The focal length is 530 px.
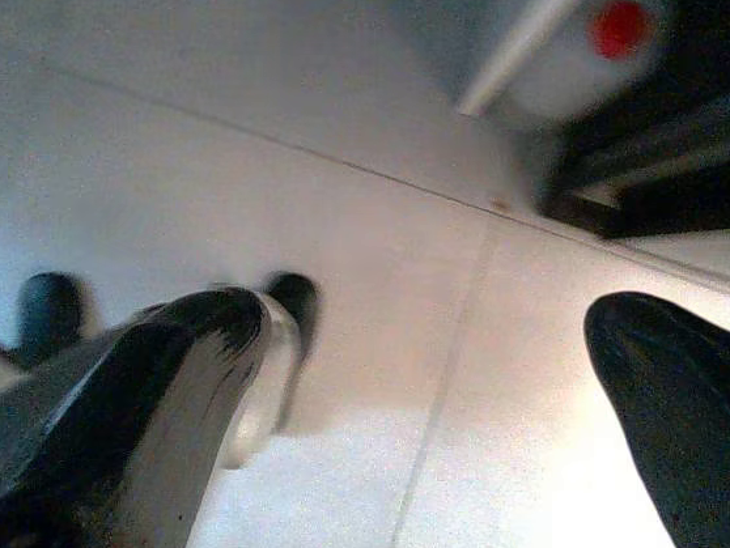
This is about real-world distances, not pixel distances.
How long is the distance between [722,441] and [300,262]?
579mm

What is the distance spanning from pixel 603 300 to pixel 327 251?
21.43 inches

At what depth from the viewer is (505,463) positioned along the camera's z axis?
62.5 cm

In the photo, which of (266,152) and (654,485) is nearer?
(654,485)

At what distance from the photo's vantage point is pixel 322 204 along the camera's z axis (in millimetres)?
628

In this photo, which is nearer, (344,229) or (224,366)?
(224,366)

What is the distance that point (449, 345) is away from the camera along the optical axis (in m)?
0.62

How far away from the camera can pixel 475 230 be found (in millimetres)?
612

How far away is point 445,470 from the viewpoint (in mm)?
619

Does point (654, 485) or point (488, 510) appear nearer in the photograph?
point (654, 485)

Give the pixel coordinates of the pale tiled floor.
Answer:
(359, 144)

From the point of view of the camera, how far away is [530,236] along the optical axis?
0.61 m

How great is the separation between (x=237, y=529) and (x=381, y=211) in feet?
1.36

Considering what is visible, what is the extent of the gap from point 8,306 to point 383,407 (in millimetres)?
460

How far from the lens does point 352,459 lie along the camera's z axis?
2.124 feet

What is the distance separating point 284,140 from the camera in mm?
618

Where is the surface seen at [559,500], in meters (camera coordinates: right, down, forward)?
(0.235, 0.273, 0.629)

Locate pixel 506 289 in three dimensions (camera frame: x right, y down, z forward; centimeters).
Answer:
(16.8, 1.9, 61.6)
